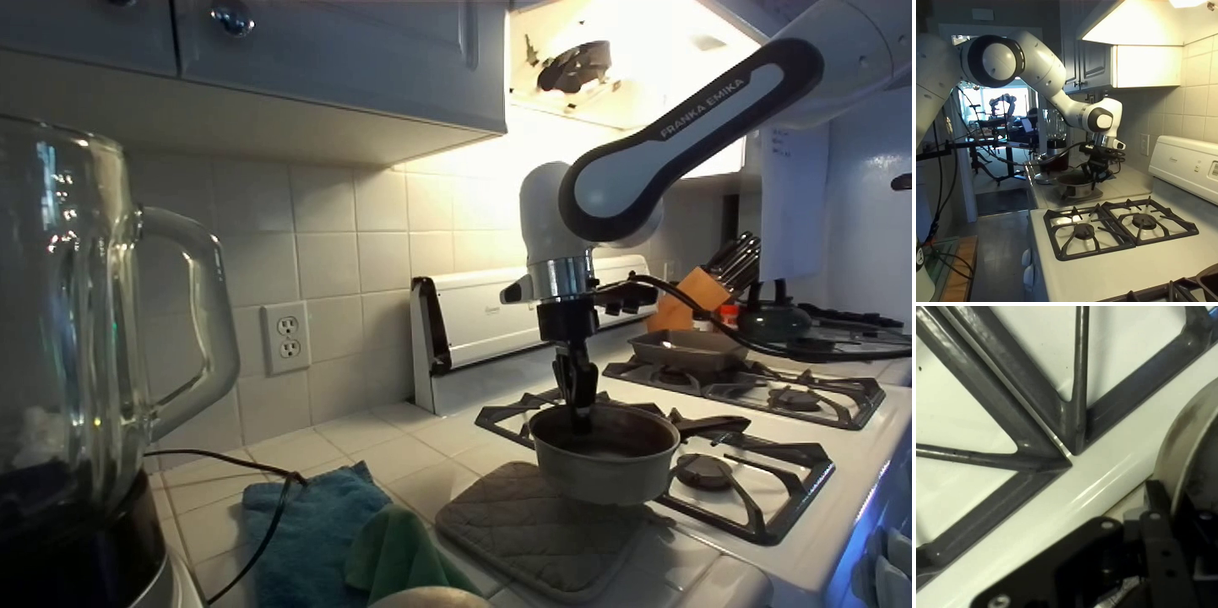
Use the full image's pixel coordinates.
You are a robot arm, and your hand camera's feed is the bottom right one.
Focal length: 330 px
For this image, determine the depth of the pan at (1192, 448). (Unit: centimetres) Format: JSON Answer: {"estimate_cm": 12.9}
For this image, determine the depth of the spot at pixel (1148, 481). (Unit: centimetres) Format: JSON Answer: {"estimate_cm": 16.2}
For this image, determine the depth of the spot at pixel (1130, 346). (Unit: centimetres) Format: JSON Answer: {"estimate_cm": 22.1}
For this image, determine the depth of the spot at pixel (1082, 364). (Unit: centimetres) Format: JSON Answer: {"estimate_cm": 19.0}
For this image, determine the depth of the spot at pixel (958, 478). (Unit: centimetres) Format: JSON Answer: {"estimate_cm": 24.7}
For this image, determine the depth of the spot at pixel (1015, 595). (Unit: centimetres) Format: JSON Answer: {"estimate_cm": 8.9}
